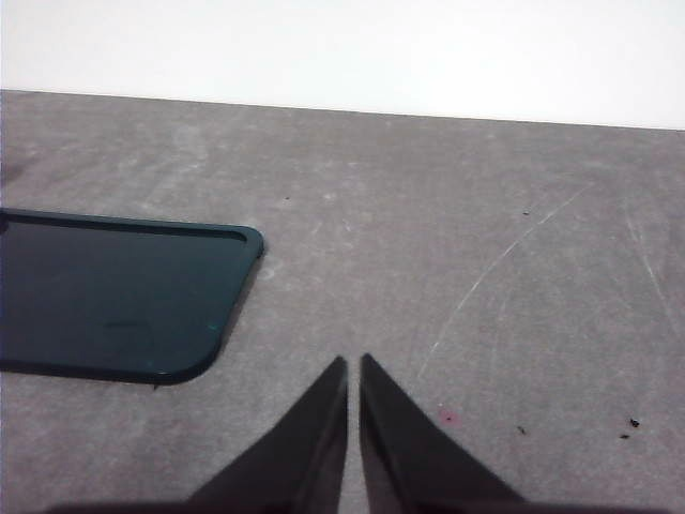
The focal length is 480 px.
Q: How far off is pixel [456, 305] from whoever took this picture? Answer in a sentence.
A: The z-distance from the camera to pixel [456, 305] is 33.3 cm.
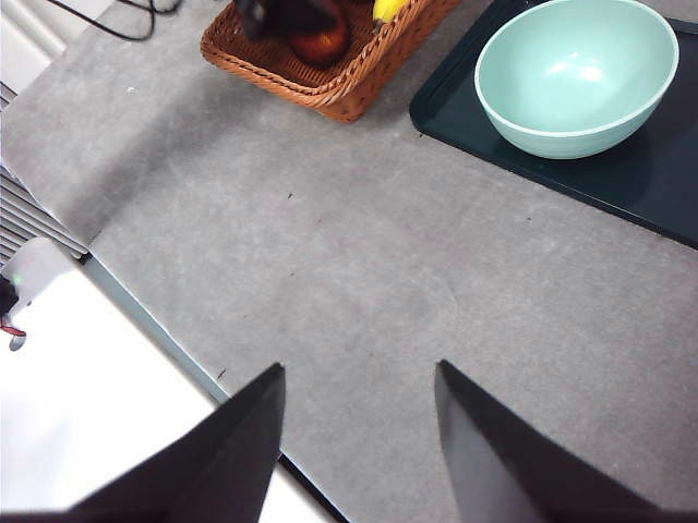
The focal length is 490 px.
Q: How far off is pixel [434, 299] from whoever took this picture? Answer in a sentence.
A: The z-distance from the camera to pixel [434, 299] is 33.7 cm.
